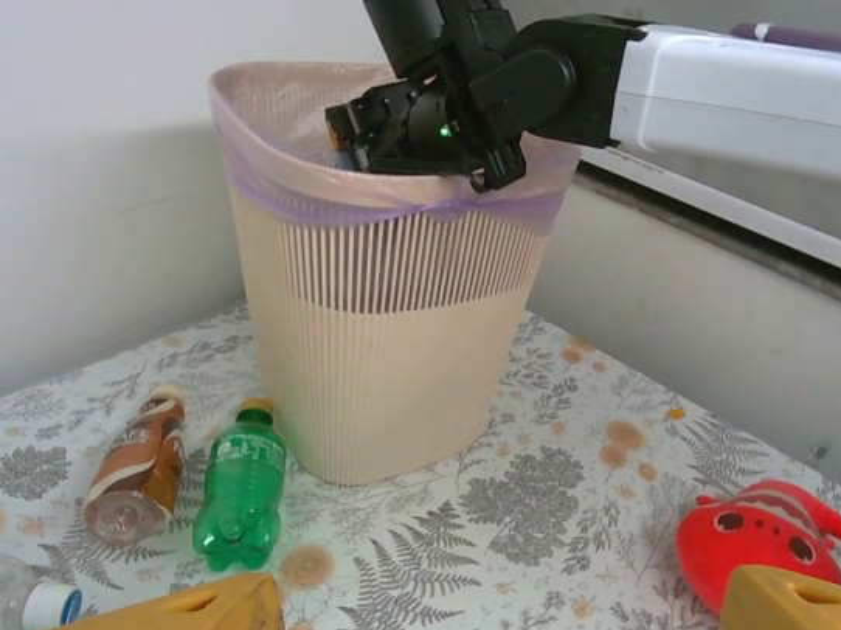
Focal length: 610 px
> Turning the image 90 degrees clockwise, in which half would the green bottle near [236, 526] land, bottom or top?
top
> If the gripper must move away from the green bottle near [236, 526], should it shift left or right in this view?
right
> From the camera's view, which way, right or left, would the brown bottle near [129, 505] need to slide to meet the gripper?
right
